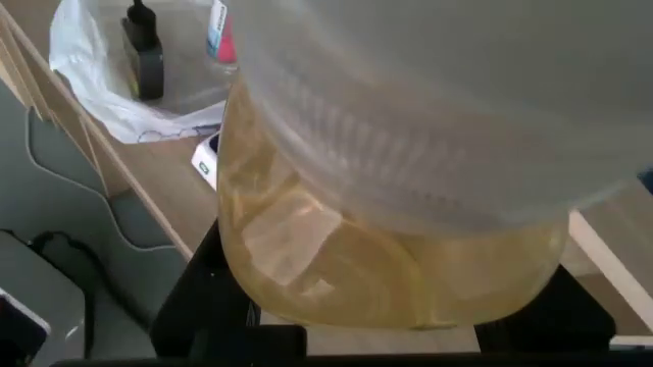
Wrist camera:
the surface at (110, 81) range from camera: 43 cm
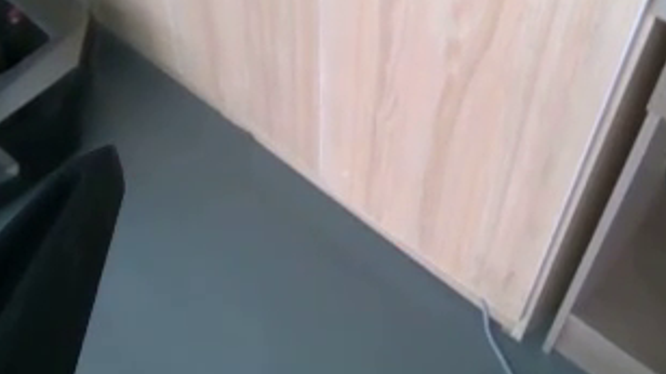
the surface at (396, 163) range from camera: 99 cm
